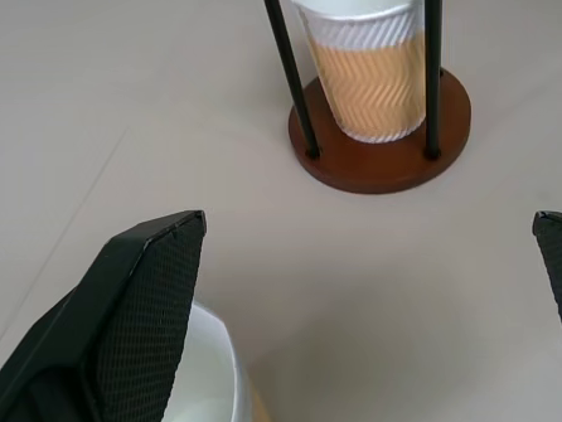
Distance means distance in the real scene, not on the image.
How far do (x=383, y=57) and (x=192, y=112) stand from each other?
16.0 cm

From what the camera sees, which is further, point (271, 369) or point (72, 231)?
point (72, 231)

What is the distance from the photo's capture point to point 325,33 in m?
0.213

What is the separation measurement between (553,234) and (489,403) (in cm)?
13.4

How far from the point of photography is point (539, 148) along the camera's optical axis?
254mm

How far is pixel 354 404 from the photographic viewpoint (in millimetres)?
215

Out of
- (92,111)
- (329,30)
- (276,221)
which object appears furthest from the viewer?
(92,111)

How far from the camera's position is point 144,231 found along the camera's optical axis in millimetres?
87

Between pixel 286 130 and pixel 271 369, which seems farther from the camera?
pixel 286 130

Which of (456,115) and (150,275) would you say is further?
(456,115)

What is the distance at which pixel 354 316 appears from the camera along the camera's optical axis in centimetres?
23.3

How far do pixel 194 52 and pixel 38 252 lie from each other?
0.177 metres

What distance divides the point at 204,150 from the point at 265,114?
0.045 meters

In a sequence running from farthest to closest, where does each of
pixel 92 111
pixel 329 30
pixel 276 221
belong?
pixel 92 111 → pixel 276 221 → pixel 329 30

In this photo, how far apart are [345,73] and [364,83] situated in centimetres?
1.0

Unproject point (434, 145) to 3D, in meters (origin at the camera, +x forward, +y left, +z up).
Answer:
(0.245, -0.077, 0.033)

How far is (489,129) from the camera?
26.9 centimetres

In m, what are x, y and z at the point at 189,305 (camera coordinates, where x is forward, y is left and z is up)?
(0.098, 0.017, -0.018)

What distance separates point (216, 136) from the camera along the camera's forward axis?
31.8 centimetres

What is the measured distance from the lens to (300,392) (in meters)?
0.223

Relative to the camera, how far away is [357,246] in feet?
0.831

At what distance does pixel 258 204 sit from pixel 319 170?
4.1 cm

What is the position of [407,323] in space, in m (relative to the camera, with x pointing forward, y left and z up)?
(0.226, -0.058, -0.051)
